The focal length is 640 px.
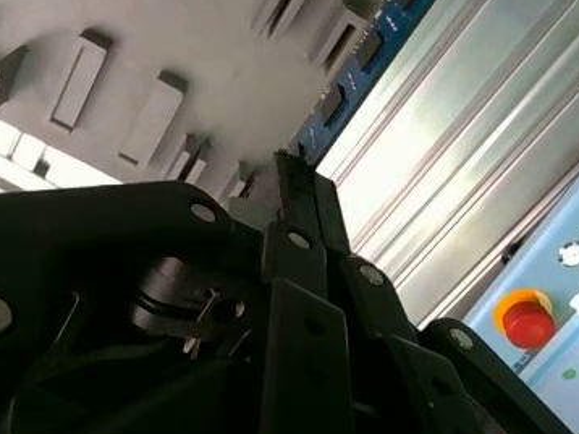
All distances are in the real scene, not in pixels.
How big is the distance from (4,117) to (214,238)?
0.311 m

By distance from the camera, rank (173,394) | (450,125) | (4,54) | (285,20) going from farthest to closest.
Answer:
(450,125) → (4,54) → (285,20) → (173,394)

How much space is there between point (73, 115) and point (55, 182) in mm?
56

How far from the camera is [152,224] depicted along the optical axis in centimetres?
10.1

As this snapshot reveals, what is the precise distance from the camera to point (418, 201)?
41.1cm

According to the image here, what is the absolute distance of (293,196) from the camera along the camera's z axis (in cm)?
14.5

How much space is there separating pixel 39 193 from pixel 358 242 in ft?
1.120

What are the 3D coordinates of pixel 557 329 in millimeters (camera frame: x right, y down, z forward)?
(173, 73, 422)

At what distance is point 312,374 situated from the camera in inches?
3.36

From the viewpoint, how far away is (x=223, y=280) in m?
0.108

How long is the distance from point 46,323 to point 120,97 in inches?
12.23

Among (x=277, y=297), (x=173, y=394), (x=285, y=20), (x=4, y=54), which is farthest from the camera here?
(x=4, y=54)

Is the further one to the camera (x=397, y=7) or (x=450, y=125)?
(x=450, y=125)

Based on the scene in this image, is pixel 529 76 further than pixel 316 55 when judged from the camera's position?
Yes

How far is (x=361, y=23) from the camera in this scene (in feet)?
1.078

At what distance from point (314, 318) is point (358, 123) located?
0.299 metres

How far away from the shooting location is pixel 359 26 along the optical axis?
0.330 metres

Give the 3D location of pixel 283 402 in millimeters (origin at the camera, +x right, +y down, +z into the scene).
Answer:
(-1, 23, 78)

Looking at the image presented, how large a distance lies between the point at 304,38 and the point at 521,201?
0.570 feet

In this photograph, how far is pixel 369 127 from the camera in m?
0.386

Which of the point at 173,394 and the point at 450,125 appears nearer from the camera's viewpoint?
the point at 173,394

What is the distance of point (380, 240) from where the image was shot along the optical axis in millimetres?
424

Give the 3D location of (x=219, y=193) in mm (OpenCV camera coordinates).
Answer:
(-44, -14, 396)
